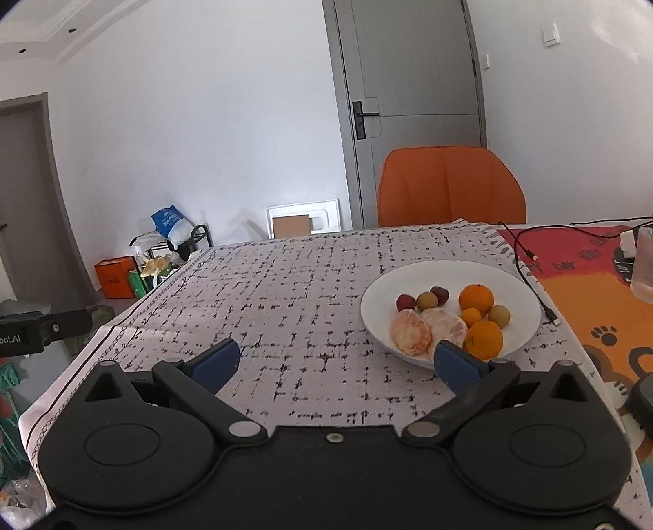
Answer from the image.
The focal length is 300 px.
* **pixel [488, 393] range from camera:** 0.068 metres
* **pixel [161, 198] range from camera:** 1.947 metres
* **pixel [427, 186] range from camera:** 0.856 metres
